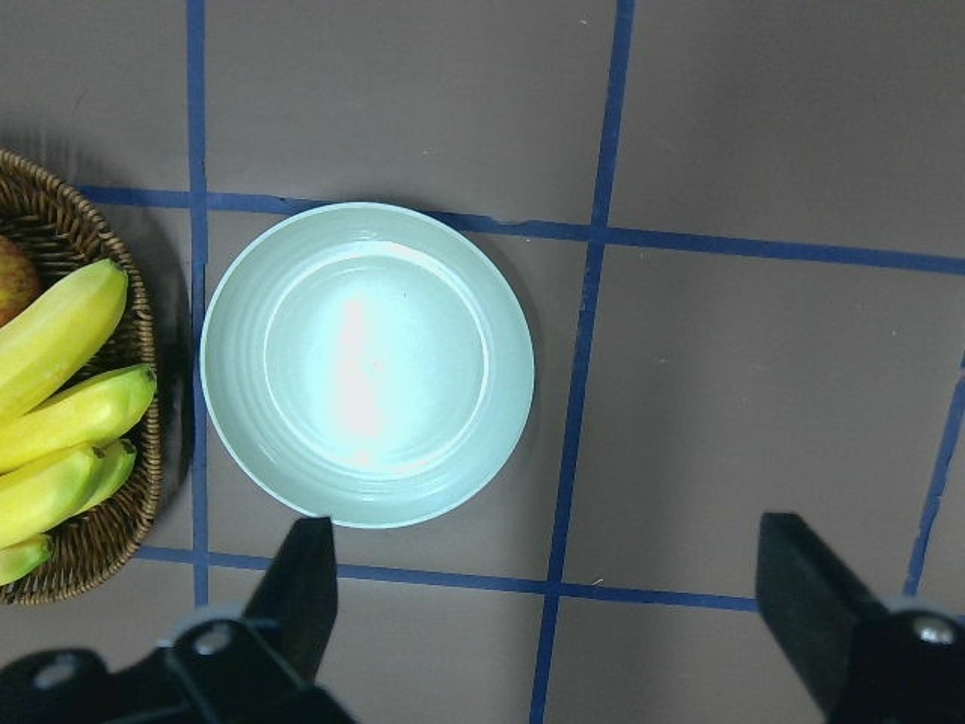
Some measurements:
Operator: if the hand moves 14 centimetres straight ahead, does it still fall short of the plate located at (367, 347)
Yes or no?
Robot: yes
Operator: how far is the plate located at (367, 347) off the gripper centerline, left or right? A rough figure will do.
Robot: About 0.10 metres left, I think.
